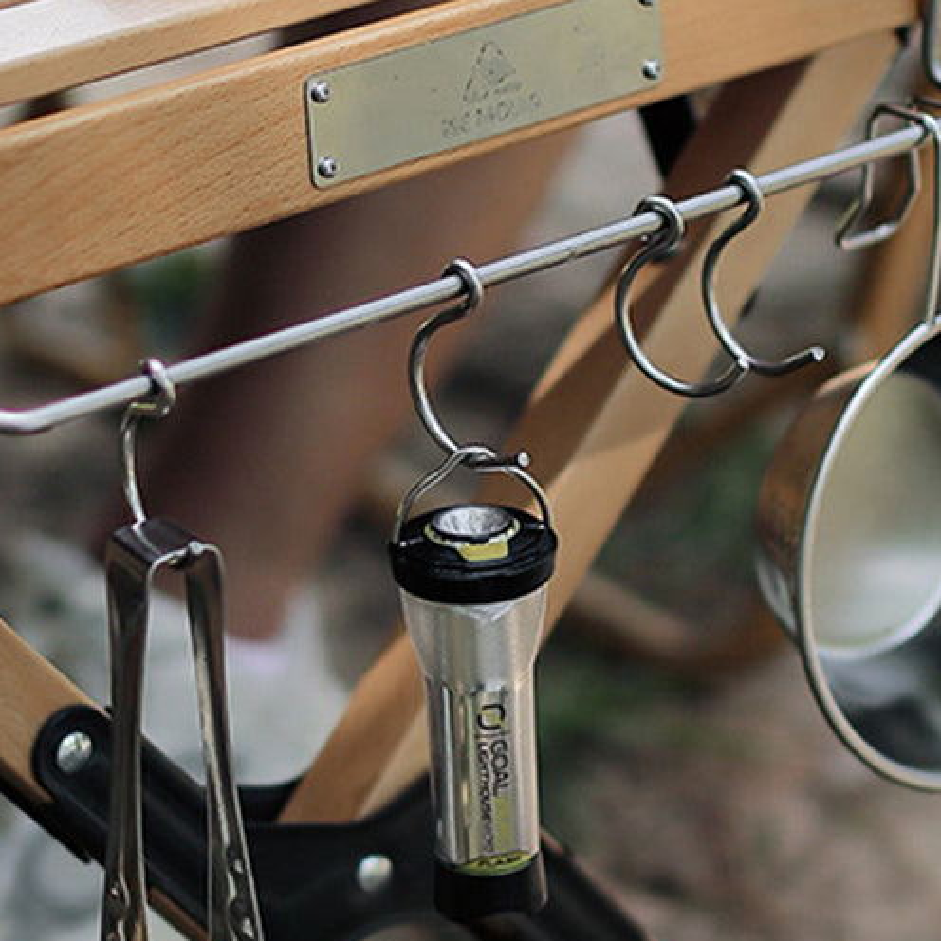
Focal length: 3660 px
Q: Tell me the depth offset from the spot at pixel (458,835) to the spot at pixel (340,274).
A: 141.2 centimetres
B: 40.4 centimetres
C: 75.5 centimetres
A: B: 40.4 centimetres
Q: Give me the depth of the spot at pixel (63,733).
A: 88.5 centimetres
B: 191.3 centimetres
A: A: 88.5 centimetres
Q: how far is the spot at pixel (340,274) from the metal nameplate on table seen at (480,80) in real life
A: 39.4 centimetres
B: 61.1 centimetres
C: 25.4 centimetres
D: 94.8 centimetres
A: A: 39.4 centimetres
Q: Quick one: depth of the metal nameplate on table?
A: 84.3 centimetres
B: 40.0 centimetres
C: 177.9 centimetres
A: A: 84.3 centimetres
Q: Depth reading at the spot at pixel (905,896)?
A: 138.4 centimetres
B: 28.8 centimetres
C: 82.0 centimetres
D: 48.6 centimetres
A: A: 138.4 centimetres
